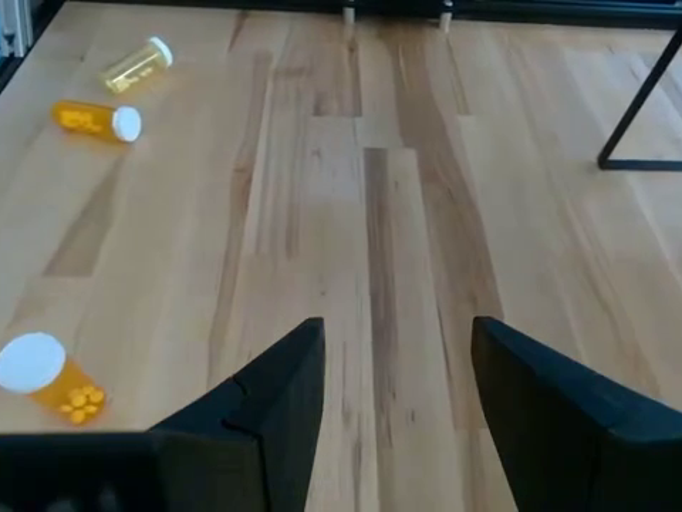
Q1. Assuming they are the same real size, which would fill less of this camera's frame, the yellow-orange medicine bottle located at 112,123 or the cap located at 30,360?
A1. the yellow-orange medicine bottle

Q2. Would the yellow-orange medicine bottle located at 112,123 survive a crop that discards everything to the left of the gripper?
A2. no

